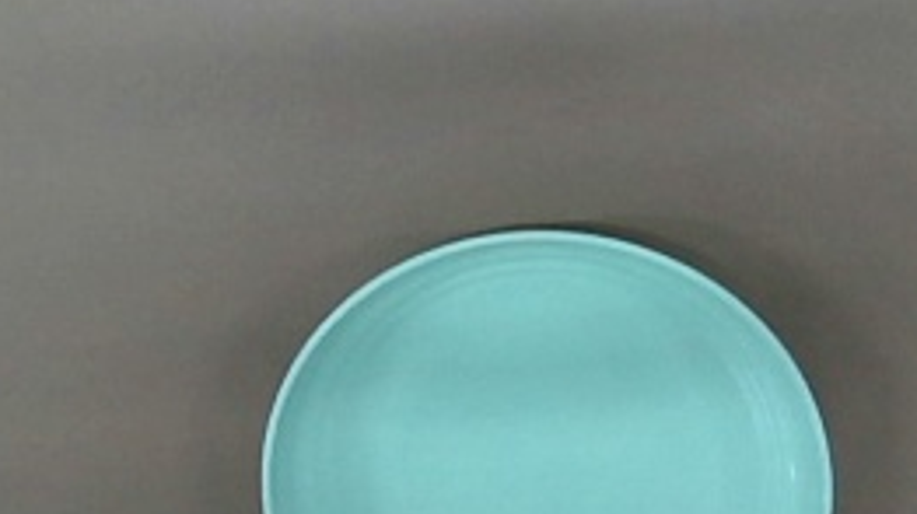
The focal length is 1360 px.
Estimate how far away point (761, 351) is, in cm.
45.9
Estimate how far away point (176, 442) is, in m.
0.503
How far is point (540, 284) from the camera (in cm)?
46.7
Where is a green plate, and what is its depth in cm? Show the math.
Location: (551, 470)
Opposite edges: (264, 486), (831, 486)
Apparent span = 831 − 264 = 567 px
Real span ≈ 19.8 cm
Depth = focal length × real span ÷ apparent span = 1360 × 19.8 ÷ 567 = 47.5 cm
